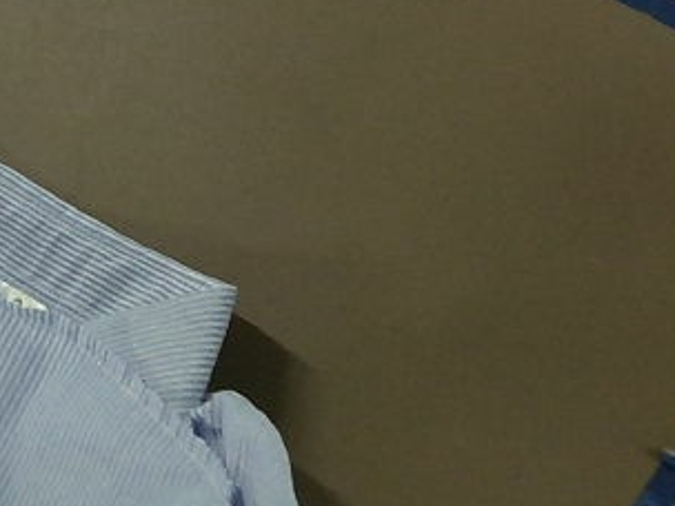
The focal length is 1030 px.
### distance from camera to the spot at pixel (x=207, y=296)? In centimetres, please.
33.4 centimetres or so.

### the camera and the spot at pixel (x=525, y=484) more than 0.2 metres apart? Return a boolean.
true

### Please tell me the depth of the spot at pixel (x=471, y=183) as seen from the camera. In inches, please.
The spot at pixel (x=471, y=183) sits about 14.1 inches away.

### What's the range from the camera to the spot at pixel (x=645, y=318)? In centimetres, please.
34.0 centimetres from the camera.

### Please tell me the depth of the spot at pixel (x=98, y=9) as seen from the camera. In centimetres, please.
Estimated at 39.0 centimetres.

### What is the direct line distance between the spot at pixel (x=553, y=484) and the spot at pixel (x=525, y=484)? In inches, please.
0.3 inches or so.

